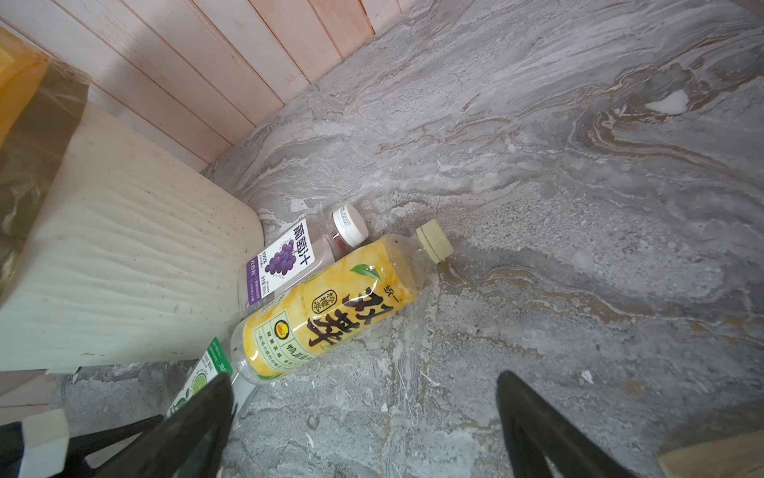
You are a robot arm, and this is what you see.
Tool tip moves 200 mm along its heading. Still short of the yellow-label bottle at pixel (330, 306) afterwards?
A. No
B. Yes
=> A
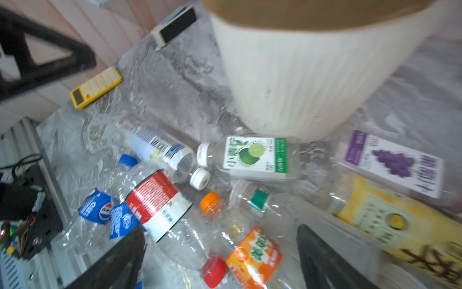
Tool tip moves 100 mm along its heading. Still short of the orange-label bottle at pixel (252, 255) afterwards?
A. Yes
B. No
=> B
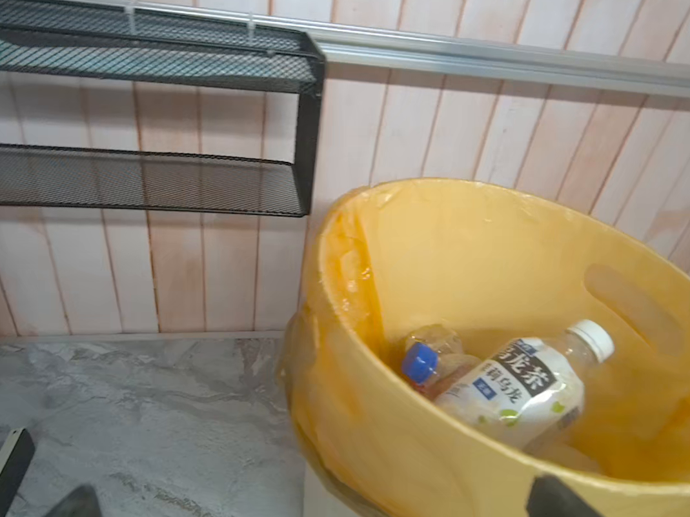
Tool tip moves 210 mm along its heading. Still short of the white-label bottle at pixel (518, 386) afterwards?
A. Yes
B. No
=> B
